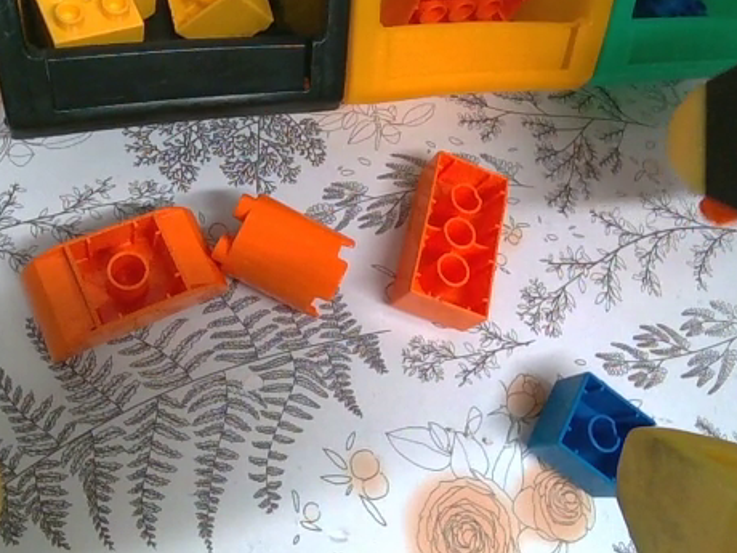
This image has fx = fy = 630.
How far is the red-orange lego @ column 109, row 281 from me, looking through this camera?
Roughly 20.0 cm.
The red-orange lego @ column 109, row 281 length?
Roughly 5.9 cm.
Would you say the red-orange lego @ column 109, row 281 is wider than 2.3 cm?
Yes.
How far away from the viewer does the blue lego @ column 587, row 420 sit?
Roughly 22.3 cm.
